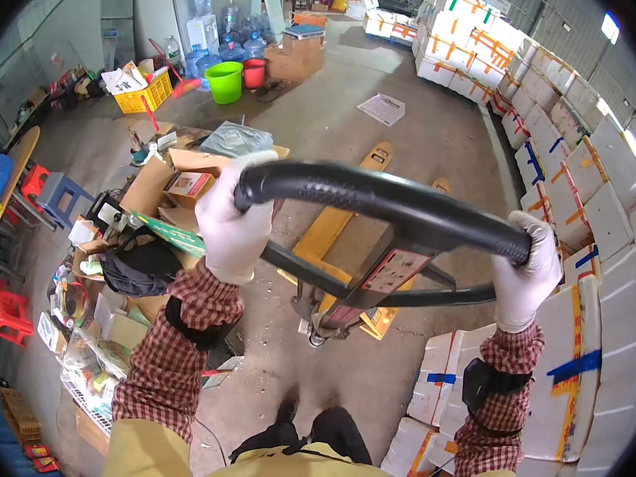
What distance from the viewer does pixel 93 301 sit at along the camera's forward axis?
67.3 centimetres

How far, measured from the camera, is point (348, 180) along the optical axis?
6.26 inches

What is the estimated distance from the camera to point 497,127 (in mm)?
2373

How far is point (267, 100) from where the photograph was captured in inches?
78.01

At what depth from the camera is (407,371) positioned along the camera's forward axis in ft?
3.960

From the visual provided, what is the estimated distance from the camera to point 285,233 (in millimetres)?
1459

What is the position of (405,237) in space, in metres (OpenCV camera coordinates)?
(0.072, -0.001, 0.194)

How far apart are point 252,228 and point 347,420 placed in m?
0.753

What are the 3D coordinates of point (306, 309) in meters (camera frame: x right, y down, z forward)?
(-0.051, 0.325, 1.083)

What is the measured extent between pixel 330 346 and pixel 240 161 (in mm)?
1230

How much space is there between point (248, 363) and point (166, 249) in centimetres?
70.7

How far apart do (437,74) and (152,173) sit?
10.188 feet

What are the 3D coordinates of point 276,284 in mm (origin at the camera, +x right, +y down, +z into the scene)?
(-223, 247, 1280)

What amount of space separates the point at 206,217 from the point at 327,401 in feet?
4.318

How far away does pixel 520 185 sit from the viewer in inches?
73.45

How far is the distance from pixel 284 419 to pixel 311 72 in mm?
2998

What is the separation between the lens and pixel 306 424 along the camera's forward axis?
3.358 ft

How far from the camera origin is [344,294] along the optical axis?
387 mm
